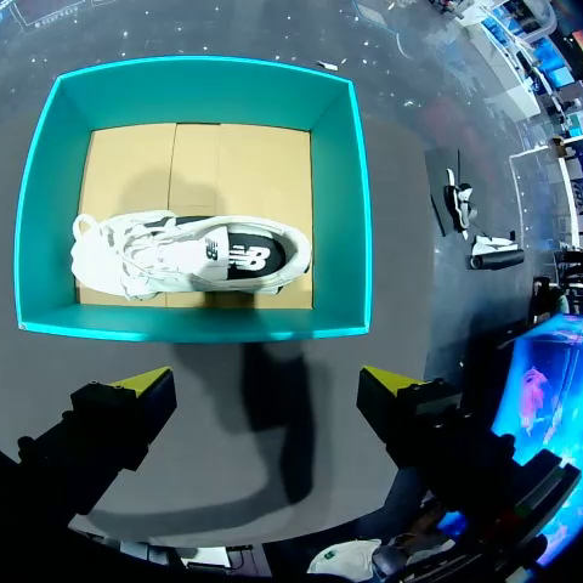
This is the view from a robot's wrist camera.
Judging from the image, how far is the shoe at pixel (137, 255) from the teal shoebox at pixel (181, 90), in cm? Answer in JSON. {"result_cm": 21.5}
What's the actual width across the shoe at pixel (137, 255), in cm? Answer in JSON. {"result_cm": 7.3}
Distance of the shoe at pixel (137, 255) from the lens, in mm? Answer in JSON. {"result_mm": 246}
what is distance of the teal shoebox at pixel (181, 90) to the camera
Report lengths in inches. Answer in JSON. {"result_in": 9.7}
